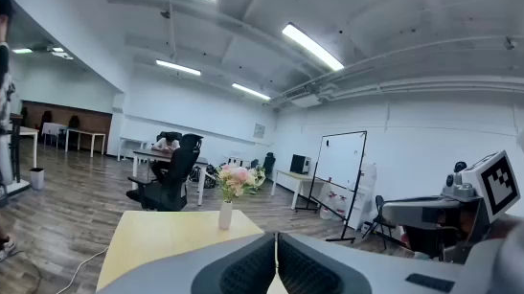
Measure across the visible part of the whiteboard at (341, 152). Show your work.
True span ~ 98.4 cm
Opposite edges: (334, 184), (345, 134)
Apparent span = sqrt((345 - 334)**2 + (184 - 134)**2) = 51 px
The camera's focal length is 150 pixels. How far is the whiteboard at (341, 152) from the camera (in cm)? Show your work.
Depth = focal length * true span / apparent span = 150 * 98.4 / 51 = 289.4 cm
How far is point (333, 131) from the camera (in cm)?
418.1
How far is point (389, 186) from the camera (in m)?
2.647
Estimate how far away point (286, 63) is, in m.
3.696
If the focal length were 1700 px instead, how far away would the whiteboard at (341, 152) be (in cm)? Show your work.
Depth = focal length * true span / apparent span = 1700 * 98.4 / 51 = 3280.0 cm
